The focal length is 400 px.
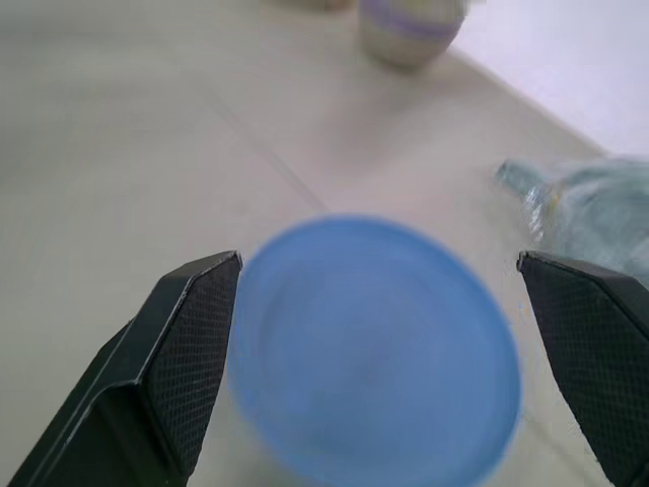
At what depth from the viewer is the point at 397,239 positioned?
0.340m

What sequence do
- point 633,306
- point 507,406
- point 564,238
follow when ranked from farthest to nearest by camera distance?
point 564,238, point 507,406, point 633,306

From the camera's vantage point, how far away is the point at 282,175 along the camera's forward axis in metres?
0.399

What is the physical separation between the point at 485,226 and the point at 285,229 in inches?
8.41

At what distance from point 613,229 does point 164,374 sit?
0.442m

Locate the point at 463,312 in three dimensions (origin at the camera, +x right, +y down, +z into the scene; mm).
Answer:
(114, 55, 315)

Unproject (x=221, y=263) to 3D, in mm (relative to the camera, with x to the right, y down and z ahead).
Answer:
(-22, 5, 90)

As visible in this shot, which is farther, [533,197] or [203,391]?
[533,197]

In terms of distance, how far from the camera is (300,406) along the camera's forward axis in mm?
247

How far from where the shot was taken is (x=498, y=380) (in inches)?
10.96

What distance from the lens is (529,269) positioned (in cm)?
9.9

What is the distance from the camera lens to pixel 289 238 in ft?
1.017

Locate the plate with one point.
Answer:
[375,345]

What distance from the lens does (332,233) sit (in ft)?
1.071

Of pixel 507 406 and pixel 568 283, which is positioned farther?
pixel 507 406

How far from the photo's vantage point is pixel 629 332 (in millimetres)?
65

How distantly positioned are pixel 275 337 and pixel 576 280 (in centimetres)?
21.8
